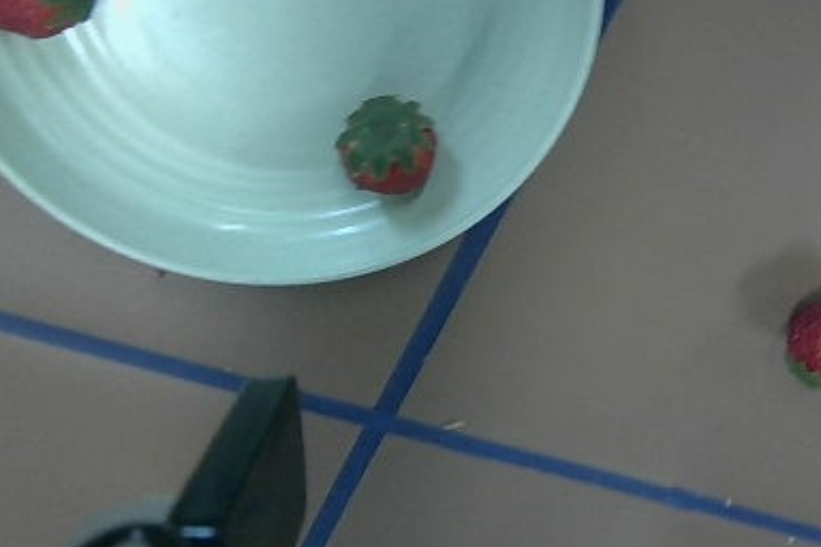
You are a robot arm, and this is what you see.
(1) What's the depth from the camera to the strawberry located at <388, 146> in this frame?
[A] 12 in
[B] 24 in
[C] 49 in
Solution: A
